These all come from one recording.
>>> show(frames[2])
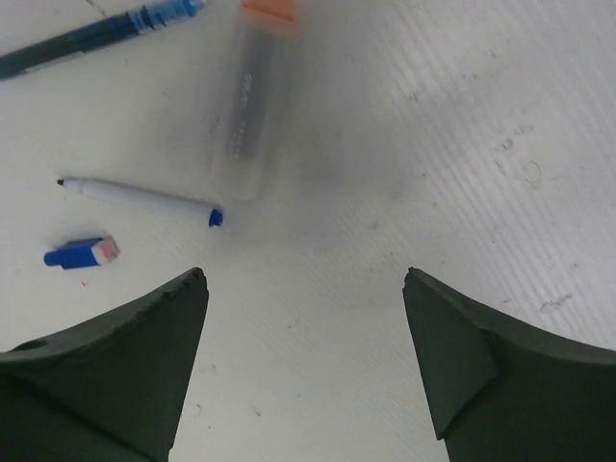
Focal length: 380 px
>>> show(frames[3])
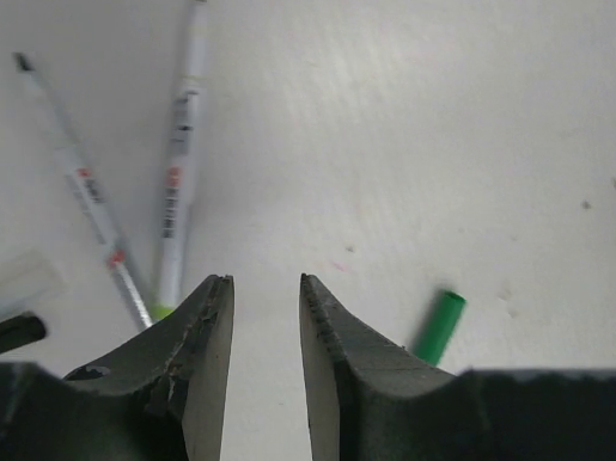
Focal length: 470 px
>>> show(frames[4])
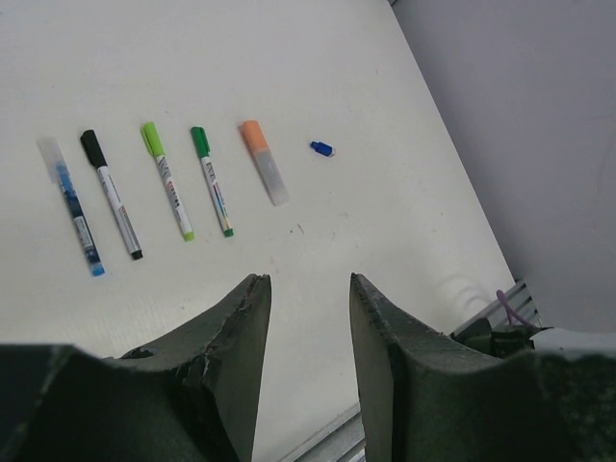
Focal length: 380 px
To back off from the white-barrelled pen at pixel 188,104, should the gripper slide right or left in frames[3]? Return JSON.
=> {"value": "right"}
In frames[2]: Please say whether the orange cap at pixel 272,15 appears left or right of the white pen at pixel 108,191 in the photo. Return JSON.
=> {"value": "right"}
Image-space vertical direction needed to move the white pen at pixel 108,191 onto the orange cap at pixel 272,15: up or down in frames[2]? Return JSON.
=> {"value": "up"}
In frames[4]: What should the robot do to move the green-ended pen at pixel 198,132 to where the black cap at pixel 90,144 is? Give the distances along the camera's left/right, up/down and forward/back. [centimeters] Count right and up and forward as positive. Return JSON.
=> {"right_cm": -8.6, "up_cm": -3.2, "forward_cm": -7.5}
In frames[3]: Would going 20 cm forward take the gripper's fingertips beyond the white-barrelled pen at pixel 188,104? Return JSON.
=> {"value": true}
